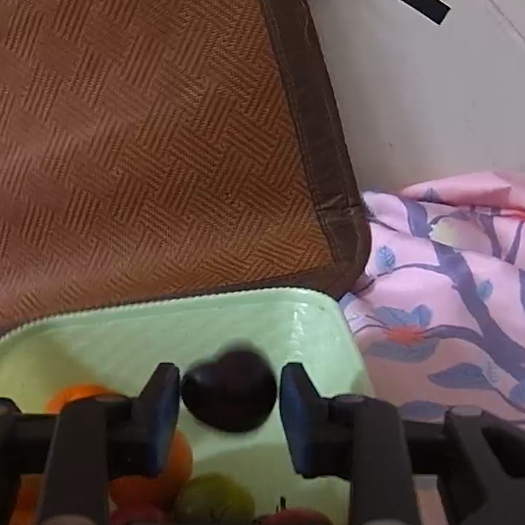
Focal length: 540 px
How much jaw opening does the blurred dark plum require? 0.9in
Tell me how far it is between the blurred dark plum at pixel (x=229, y=390) and the light green bowl at pixel (x=312, y=312). 4.4in
From the camera, how far is the brown woven cushion? 15.1in
